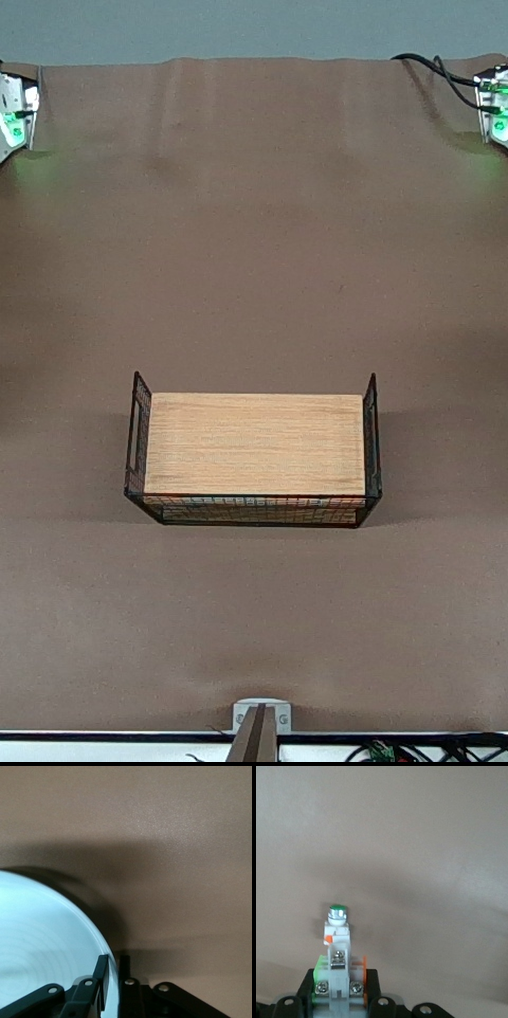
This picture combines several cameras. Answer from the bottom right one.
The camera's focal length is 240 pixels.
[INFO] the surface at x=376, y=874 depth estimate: 392 mm
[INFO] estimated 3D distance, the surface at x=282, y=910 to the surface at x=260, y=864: 78 mm
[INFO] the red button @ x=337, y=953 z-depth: 135 mm
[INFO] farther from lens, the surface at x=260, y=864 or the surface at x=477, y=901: the surface at x=477, y=901
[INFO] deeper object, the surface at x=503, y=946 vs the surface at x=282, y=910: the surface at x=503, y=946
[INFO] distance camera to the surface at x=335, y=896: 386 mm
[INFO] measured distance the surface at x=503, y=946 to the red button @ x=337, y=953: 417 mm
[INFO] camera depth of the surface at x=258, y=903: 364 mm
